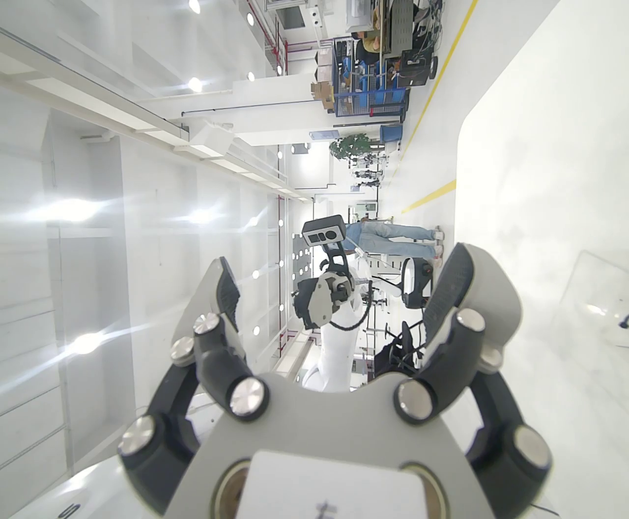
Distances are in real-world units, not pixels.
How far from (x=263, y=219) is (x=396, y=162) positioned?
4.495 m

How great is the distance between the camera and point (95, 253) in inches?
146.94

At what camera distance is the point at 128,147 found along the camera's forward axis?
4.180 metres

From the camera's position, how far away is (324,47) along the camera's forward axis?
4.610 metres

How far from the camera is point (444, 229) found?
241.5cm

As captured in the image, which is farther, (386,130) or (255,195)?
(255,195)

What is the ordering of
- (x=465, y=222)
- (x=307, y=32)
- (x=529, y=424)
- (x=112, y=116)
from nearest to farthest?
(x=529, y=424)
(x=465, y=222)
(x=112, y=116)
(x=307, y=32)

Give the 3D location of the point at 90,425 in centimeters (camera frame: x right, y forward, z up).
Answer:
(-420.4, 373.3, -315.2)

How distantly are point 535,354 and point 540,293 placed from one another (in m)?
0.077

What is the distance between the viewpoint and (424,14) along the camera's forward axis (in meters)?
2.805

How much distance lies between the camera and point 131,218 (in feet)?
13.686

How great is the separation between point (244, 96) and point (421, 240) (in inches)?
213.70

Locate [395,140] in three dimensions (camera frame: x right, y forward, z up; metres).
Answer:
(1.526, 5.384, 2.520)

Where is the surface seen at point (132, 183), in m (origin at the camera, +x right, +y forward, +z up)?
(-3.878, 4.227, 1.154)

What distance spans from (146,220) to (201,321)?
224.92 inches

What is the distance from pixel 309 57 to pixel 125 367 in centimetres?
840.4

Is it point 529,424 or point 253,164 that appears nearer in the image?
point 529,424

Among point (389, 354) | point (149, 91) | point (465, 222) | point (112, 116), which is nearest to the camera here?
point (465, 222)

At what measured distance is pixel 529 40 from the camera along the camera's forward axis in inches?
12.50

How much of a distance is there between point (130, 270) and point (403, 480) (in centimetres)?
563.2

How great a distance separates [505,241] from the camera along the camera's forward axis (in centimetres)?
34.3

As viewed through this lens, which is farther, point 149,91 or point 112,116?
point 149,91

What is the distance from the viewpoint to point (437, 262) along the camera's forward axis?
2.533 m
